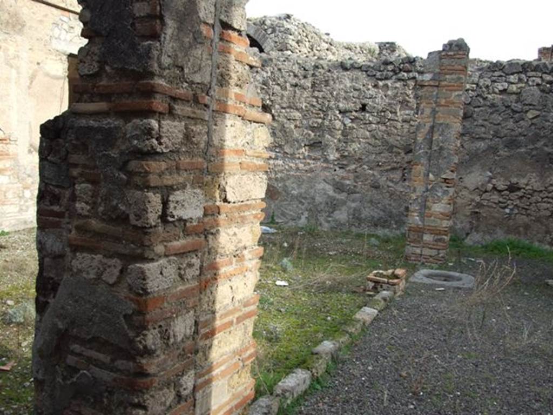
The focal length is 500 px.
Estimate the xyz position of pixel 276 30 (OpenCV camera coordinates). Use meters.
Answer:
(-0.01, -4.19, 11.81)

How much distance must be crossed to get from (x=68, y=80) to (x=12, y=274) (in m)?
4.36

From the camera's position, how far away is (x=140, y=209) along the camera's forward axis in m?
2.04

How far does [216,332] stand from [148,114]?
1165mm

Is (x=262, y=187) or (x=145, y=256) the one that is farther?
(x=262, y=187)

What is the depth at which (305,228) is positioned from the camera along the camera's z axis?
1020 centimetres

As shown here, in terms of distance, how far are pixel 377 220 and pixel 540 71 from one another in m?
3.86

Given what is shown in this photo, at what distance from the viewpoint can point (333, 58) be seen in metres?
13.0

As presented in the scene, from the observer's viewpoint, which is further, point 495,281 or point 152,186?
point 495,281

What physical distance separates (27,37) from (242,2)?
740 cm

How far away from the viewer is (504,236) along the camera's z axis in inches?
354

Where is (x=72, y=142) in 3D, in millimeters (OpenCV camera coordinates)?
(-925, -293, 2262)

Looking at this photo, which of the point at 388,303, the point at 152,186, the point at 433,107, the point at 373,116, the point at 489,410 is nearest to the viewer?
the point at 152,186

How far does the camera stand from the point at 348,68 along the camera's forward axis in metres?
9.88

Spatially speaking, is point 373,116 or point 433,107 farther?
point 373,116

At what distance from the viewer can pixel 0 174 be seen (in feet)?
26.9

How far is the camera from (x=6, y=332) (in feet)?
14.0

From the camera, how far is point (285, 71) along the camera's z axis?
33.9ft

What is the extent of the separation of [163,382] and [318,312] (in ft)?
10.8

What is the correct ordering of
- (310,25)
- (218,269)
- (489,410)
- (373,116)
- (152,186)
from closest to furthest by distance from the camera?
(152,186) < (218,269) < (489,410) < (373,116) < (310,25)

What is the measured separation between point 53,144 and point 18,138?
697 cm

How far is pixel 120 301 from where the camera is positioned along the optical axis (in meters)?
2.11

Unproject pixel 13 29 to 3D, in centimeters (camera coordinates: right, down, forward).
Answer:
(-430, -291, 815)
